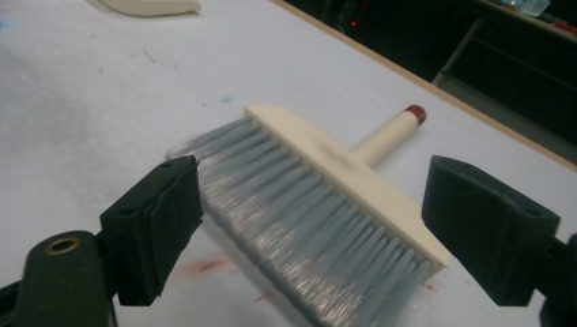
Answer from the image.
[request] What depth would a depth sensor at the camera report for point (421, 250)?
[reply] 16.1cm
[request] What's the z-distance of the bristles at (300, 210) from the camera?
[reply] 16.5cm
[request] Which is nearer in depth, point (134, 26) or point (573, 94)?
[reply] point (134, 26)
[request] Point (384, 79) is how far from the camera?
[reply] 38.4cm
